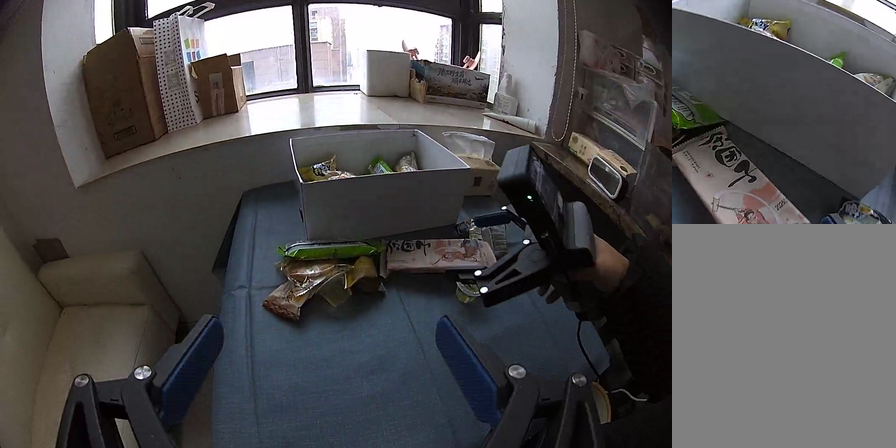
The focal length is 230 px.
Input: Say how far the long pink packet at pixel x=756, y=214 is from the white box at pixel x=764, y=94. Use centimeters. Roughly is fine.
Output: ~11 cm
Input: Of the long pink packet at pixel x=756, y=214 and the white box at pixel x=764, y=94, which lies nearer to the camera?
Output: the long pink packet
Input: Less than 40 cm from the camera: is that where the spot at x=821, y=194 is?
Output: yes
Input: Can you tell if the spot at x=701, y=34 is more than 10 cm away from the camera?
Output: yes
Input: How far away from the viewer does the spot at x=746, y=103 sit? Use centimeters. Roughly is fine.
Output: ~24 cm
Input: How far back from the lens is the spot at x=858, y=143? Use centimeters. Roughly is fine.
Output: ~20 cm
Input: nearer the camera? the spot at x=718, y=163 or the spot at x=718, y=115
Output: the spot at x=718, y=163
